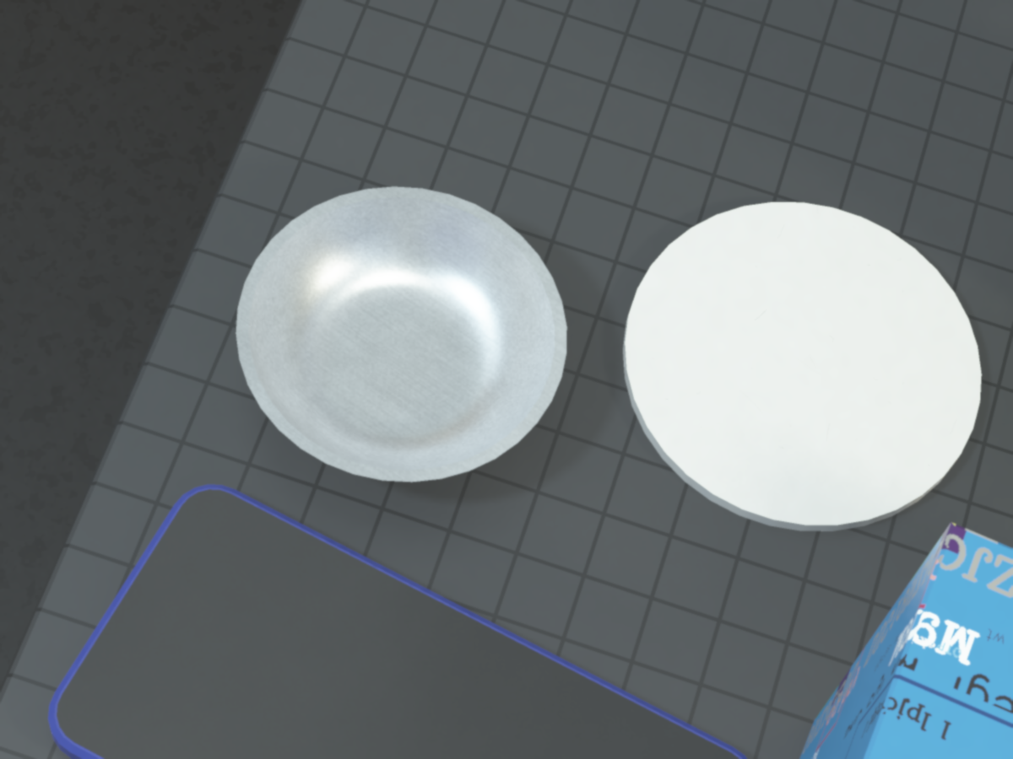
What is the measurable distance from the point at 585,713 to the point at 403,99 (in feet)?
0.583

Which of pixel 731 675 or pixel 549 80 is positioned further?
pixel 549 80

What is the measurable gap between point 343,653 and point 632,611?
72 millimetres

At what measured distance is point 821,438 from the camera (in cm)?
60.4

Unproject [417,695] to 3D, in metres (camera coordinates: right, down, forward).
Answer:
(-0.021, 0.074, 0.560)

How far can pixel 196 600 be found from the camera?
1.852 ft

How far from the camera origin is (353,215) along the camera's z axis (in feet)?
1.978

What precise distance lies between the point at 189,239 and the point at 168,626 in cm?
75.3

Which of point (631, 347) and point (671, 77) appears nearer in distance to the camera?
point (631, 347)

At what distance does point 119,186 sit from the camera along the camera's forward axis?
1306 millimetres

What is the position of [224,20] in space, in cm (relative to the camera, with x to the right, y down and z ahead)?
(-16.0, -20.3, 136.0)

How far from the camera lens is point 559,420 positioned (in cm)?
60.3

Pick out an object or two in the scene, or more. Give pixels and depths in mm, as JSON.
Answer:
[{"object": "bowl", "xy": [401, 334], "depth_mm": 605}]

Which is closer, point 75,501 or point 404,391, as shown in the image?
point 404,391

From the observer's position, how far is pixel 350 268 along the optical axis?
23.94 inches

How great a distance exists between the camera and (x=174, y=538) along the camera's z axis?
22.46 inches

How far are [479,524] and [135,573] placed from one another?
85 millimetres

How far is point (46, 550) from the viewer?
1.210 meters
